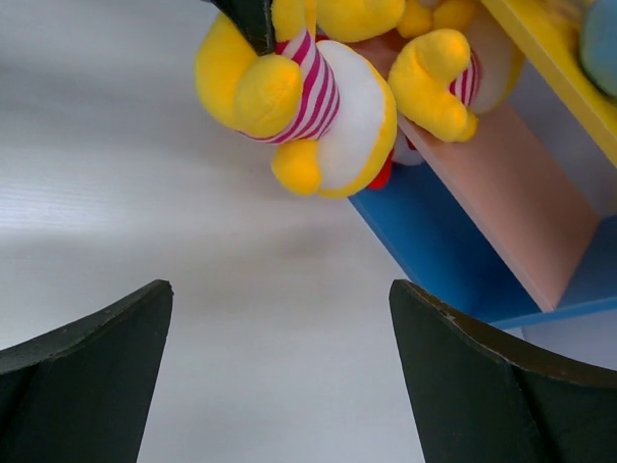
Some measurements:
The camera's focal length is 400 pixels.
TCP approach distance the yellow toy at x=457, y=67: 254 mm.
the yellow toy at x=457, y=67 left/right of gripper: Right.
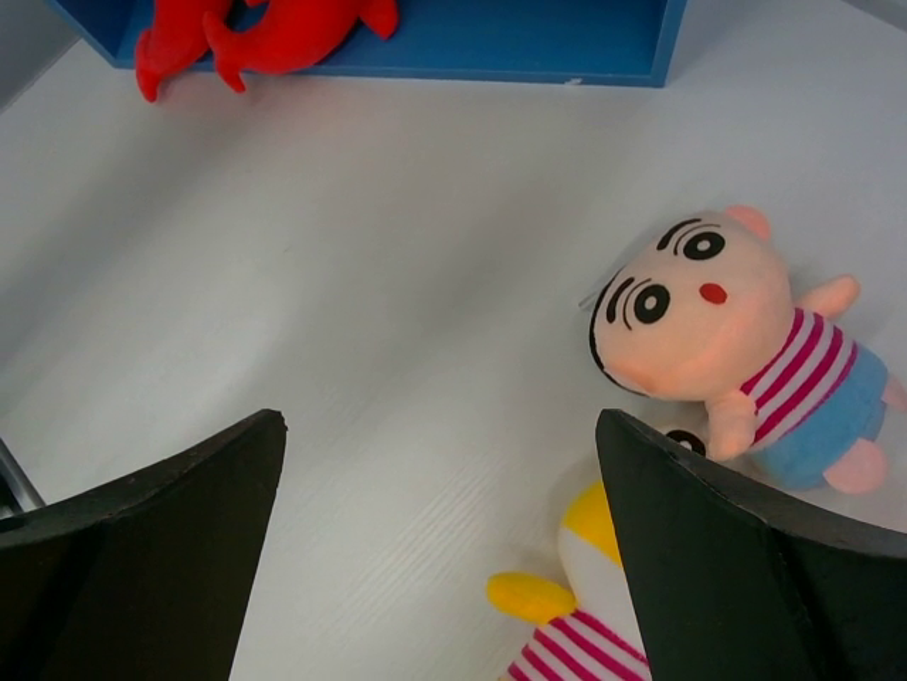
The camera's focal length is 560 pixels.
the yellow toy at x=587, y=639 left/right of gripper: Right.
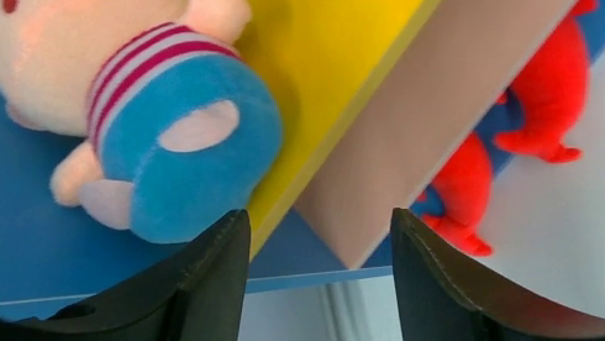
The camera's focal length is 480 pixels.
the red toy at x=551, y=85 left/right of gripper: Right.
